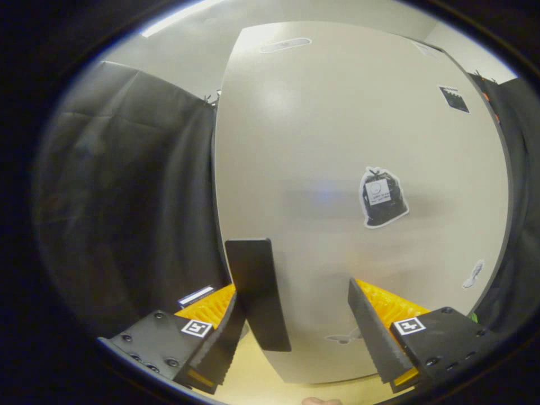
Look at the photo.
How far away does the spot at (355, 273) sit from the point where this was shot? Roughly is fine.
14 cm
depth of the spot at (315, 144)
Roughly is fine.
14 cm
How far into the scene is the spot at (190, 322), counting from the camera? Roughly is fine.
8 cm
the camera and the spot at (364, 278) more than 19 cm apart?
no
